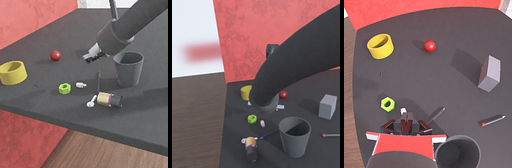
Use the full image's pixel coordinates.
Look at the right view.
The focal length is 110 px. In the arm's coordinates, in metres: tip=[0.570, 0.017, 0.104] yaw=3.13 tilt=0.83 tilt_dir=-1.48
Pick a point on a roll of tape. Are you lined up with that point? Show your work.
Roll of tape: pixel (382, 50)
Going straight down, the gripper lands at: (412, 123)
Offset right in the picture ≈ -0.108 m
Offset up in the picture ≈ 0.228 m
Picture right, in the arm's axes = (cos(yaw), sin(yaw)) = (cos(3.13), sin(3.13)) = (-1.000, 0.012)
Picture up, in the arm's axes = (-sin(yaw), cos(yaw)) = (-0.012, -1.000)
Move = offset right × picture right + offset up × picture up = -0.108 × (-1.000, 0.012) + 0.228 × (-0.012, -1.000) = (0.105, -0.229) m
New position = tip + move = (0.570, 0.017) + (0.105, -0.229) = (0.675, -0.212) m
Distance to move = √(0.105² + (-0.229)²) = 0.252 m
Lined up (within 0.02 m)? 0.252 ≥ 0.02, so no
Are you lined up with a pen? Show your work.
Pen: pixel (492, 121)
Going straight down, the gripper lands at: (412, 123)
Offset right in the picture ≈ 0.217 m
Offset up in the picture ≈ -0.014 m
Picture right, in the arm's axes = (cos(yaw), sin(yaw)) = (cos(3.13), sin(3.13)) = (-1.000, 0.012)
Picture up, in the arm's axes = (-sin(yaw), cos(yaw)) = (-0.012, -1.000)
Move = offset right × picture right + offset up × picture up = 0.217 × (-1.000, 0.012) + (-0.014) × (-0.012, -1.000) = (-0.217, 0.017) m
New position = tip + move = (0.570, 0.017) + (-0.217, 0.017) = (0.353, 0.034) m
Distance to move = √((-0.217)² + 0.017²) = 0.218 m
Lined up (within 0.02 m)? 0.218 ≥ 0.02, so no
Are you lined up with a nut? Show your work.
Nut: pixel (385, 102)
Going straight down, the gripper lands at: (412, 123)
Offset right in the picture ≈ -0.075 m
Offset up in the picture ≈ 0.054 m
Picture right, in the arm's axes = (cos(yaw), sin(yaw)) = (cos(3.13), sin(3.13)) = (-1.000, 0.012)
Picture up, in the arm's axes = (-sin(yaw), cos(yaw)) = (-0.012, -1.000)
Move = offset right × picture right + offset up × picture up = -0.075 × (-1.000, 0.012) + 0.054 × (-0.012, -1.000) = (0.074, -0.055) m
New position = tip + move = (0.570, 0.017) + (0.074, -0.055) = (0.644, -0.038) m
Distance to move = √(0.074² + (-0.055)²) = 0.092 m
Lined up (within 0.02 m)? 0.092 ≥ 0.02, so no
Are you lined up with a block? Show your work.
Block: pixel (490, 74)
Going straight down, the gripper lands at: (412, 123)
Offset right in the picture ≈ 0.207 m
Offset up in the picture ≈ 0.099 m
Picture right, in the arm's axes = (cos(yaw), sin(yaw)) = (cos(3.13), sin(3.13)) = (-1.000, 0.012)
Picture up, in the arm's axes = (-sin(yaw), cos(yaw)) = (-0.012, -1.000)
Move = offset right × picture right + offset up × picture up = 0.207 × (-1.000, 0.012) + 0.099 × (-0.012, -1.000) = (-0.208, -0.097) m
New position = tip + move = (0.570, 0.017) + (-0.208, -0.097) = (0.362, -0.080) m
Distance to move = √((-0.208)² + (-0.097)²) = 0.230 m
Lined up (within 0.02 m)? 0.230 ≥ 0.02, so no
